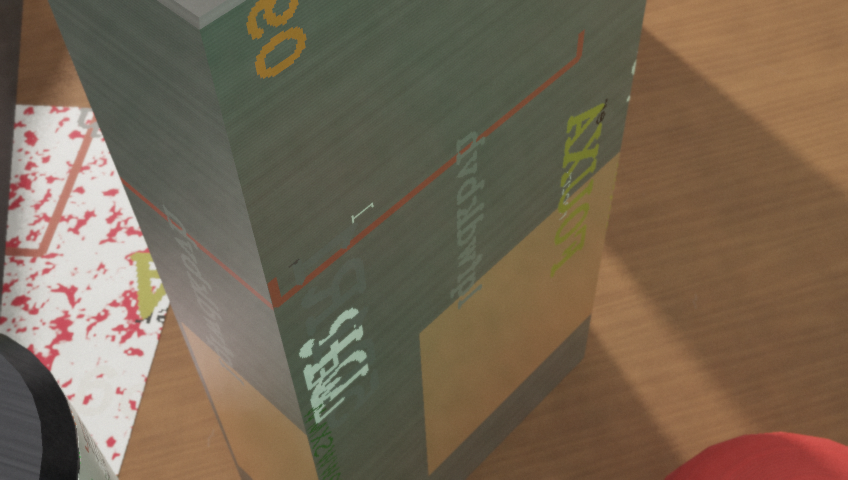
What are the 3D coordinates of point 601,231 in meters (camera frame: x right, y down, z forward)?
(0.044, -0.002, 0.249)

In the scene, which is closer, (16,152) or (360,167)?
(360,167)

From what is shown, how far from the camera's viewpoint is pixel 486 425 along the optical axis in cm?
26.4

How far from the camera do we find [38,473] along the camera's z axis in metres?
0.149

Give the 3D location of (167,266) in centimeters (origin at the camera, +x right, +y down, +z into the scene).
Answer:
(-4.7, 0.5, 18.5)

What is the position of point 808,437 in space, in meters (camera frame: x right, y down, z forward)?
(0.084, 0.043, 0.223)

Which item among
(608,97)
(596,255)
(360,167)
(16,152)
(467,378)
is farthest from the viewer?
(16,152)

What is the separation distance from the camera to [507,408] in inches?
10.62

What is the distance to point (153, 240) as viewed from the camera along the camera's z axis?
0.593 feet

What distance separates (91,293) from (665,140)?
0.198 meters

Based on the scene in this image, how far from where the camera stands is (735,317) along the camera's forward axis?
30.7 cm

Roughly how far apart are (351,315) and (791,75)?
25.5 centimetres

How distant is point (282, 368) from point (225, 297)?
15 mm

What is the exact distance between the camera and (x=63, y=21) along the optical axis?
143mm

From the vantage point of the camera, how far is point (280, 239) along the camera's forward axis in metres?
0.146

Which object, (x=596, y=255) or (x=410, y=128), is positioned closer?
(x=410, y=128)

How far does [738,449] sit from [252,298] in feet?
0.388

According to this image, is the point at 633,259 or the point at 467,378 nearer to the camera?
the point at 467,378

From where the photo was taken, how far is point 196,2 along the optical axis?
0.372 ft

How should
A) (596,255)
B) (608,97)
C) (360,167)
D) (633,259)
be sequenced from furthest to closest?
(633,259)
(596,255)
(608,97)
(360,167)

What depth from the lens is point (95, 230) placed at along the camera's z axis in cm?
33.5

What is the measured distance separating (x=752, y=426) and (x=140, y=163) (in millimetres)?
196

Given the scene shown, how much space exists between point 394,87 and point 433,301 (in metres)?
0.061
